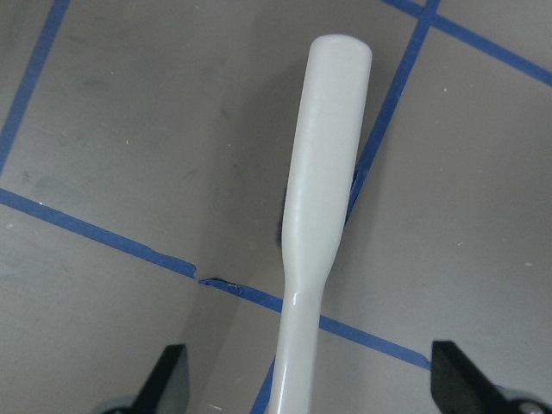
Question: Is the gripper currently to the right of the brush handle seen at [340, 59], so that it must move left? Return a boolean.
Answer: False

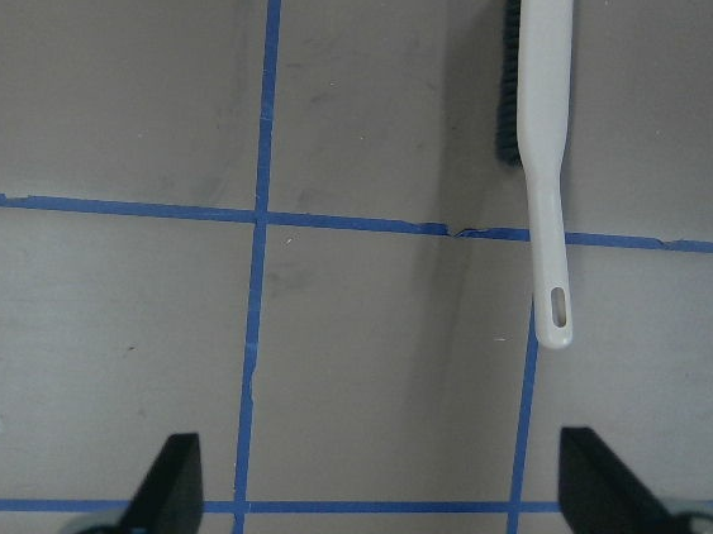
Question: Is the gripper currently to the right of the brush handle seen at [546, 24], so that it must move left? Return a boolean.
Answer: False

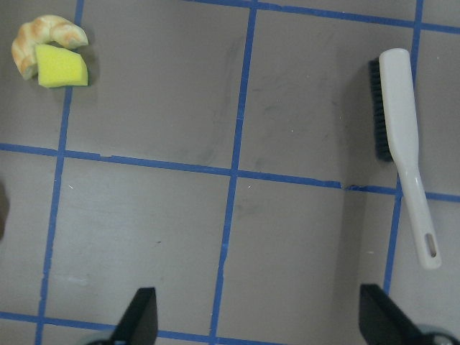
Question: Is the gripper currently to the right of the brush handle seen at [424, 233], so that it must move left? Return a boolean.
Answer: False

